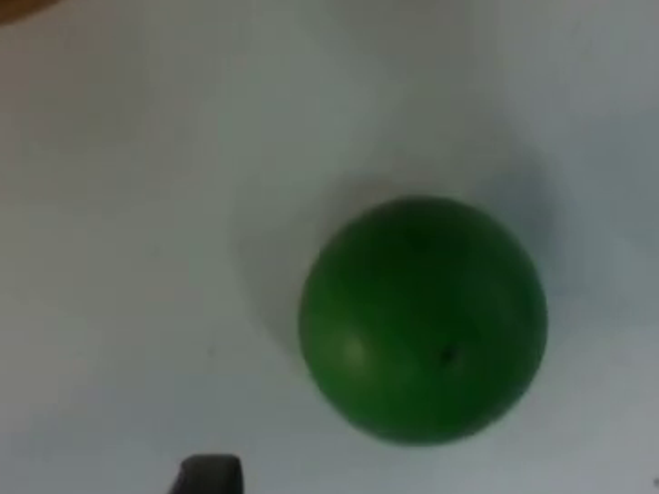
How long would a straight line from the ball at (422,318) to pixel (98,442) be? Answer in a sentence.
The actual distance between the ball at (422,318) and pixel (98,442) is close to 75 millimeters.
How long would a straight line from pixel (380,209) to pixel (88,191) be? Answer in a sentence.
From pixel (380,209) to pixel (88,191) it is 59 millimeters.
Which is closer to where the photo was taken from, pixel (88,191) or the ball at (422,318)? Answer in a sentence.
Of pixel (88,191) and the ball at (422,318), the one in front from the camera's view is the ball at (422,318).
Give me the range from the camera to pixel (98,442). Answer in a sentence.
The z-distance from the camera to pixel (98,442) is 218 millimeters.
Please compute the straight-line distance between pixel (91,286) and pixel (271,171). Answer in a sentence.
Measured point to point, pixel (91,286) and pixel (271,171) are 42 millimeters apart.
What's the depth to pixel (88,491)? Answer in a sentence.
From the viewpoint of this photo, pixel (88,491) is 219 millimeters away.
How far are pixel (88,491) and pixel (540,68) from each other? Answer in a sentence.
The straight-line distance between pixel (88,491) and pixel (540,68) is 123 millimeters.
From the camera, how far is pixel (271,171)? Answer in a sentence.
The distance from the camera to pixel (271,171) is 219 millimeters.
